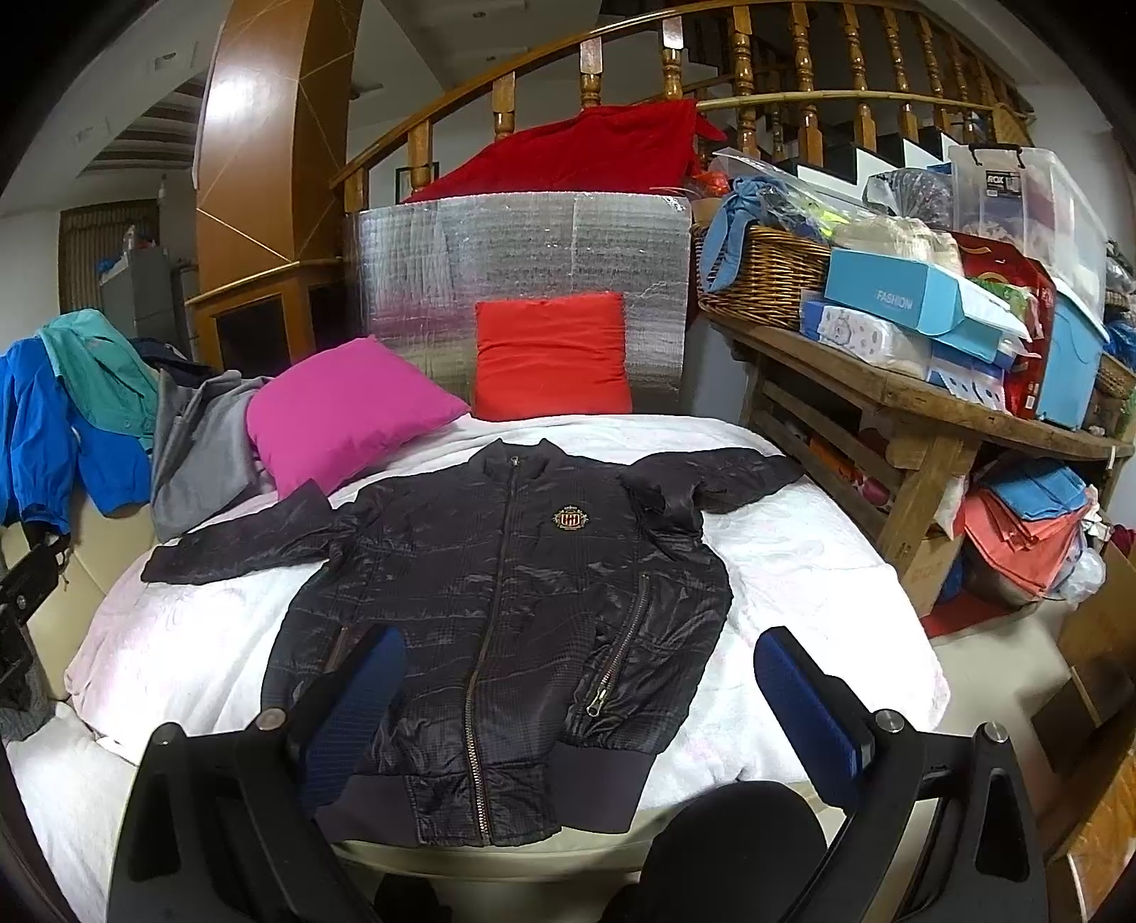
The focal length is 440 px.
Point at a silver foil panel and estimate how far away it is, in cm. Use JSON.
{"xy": [519, 263], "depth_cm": 109.4}
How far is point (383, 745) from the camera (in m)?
0.298
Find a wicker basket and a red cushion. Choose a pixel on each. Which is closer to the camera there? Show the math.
Wicker basket: pixel (764, 274), depth ≈ 75.2 cm
Red cushion: pixel (551, 356), depth ≈ 108.3 cm
Depths: 75.2 < 108.3
Closer to the camera: wicker basket
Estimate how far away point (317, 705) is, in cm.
7.4
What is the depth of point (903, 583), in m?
0.814
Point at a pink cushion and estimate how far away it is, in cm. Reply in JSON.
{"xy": [341, 416], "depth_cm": 69.8}
